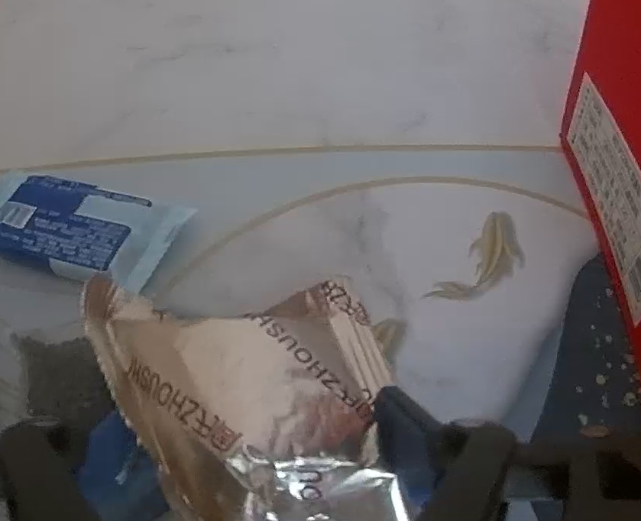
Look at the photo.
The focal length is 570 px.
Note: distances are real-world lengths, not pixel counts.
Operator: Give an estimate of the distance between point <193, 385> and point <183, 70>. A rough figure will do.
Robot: Approx. 23 cm.
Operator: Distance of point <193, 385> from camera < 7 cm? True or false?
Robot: False.
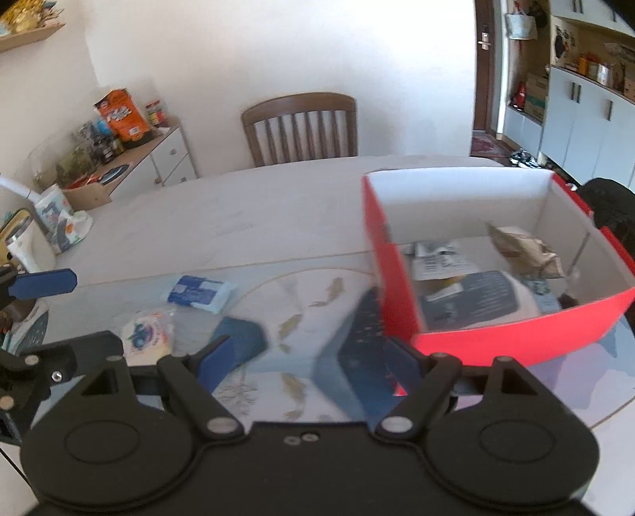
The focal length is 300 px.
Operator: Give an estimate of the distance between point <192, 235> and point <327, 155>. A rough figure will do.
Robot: Approx. 88 cm.
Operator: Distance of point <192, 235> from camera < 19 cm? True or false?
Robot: False.
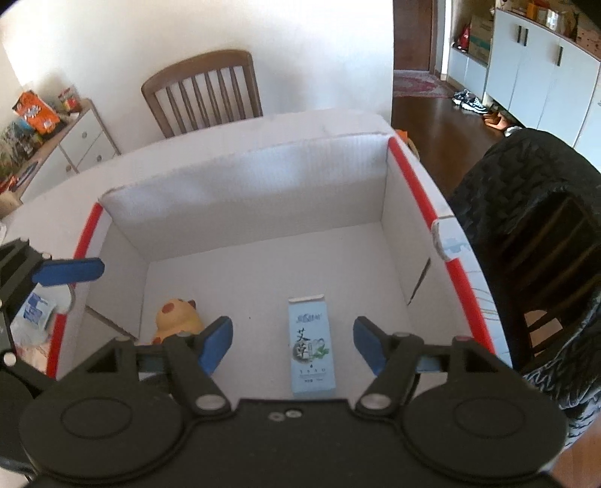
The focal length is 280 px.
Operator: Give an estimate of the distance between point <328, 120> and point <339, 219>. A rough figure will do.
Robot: Approx. 24 cm.
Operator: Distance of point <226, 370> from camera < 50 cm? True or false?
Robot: True.
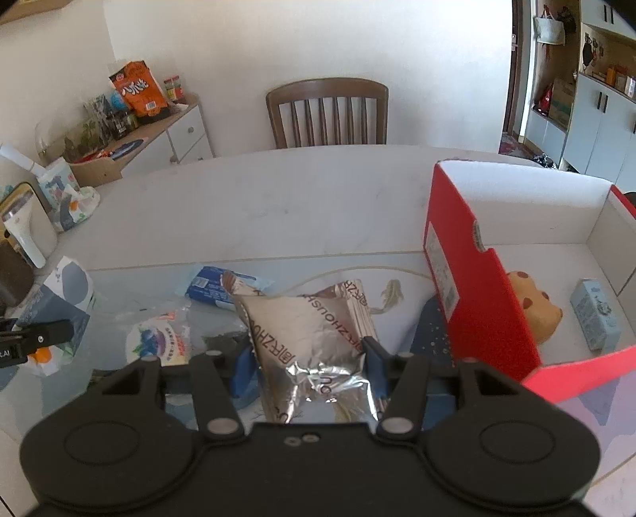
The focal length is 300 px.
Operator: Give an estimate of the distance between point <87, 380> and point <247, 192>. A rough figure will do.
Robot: Approx. 35 cm.
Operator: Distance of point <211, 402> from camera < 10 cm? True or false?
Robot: True.
